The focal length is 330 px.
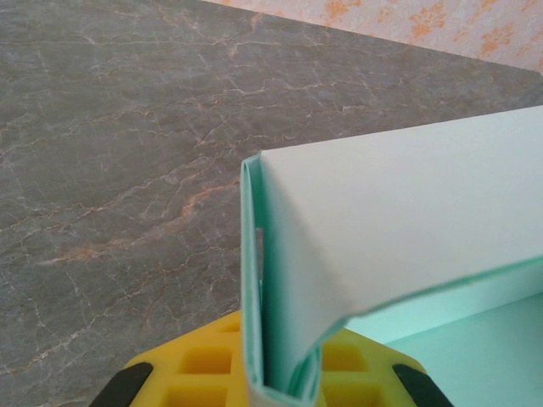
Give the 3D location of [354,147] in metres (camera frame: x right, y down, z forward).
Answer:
(0.026, -0.017, 0.102)

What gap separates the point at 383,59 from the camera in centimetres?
45.4

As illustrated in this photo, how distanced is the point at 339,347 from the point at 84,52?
33.2 cm

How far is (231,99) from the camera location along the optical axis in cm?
32.4

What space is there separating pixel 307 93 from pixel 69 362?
0.317m

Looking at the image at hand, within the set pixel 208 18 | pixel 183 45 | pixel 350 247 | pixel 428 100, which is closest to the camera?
pixel 350 247

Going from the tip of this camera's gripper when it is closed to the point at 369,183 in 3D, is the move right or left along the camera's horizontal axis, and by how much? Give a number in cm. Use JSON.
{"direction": "right", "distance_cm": 2.5}

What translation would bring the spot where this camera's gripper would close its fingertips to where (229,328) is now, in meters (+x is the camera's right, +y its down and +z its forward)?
(-0.010, -0.005, -0.014)

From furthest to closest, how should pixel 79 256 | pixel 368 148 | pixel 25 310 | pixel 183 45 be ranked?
pixel 183 45 > pixel 79 256 > pixel 25 310 > pixel 368 148

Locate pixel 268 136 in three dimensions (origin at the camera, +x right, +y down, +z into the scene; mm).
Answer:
(1, -65, 316)

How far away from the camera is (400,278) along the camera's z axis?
0.062 metres

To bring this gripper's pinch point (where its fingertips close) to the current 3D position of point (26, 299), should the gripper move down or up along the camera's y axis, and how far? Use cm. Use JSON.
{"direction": "down", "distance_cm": 2.1}

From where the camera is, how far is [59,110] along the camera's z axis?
0.259 meters

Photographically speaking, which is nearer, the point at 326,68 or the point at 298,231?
the point at 298,231

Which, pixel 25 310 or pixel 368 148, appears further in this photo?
pixel 25 310

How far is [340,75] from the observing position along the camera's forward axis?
15.84 inches

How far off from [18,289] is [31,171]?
3.26 inches

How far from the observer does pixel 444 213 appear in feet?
0.247

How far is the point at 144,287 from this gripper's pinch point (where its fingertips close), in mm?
147

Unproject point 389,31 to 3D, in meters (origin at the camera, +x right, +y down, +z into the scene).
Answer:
(0.176, -0.250, 0.480)

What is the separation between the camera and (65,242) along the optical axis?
214 millimetres

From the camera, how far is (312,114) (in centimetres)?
35.1

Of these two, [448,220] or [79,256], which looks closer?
[448,220]

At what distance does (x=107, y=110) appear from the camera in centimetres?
27.3

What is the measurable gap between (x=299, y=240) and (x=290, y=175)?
2.3 centimetres

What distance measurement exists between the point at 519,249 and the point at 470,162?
3.3 centimetres

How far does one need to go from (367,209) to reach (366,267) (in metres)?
0.018
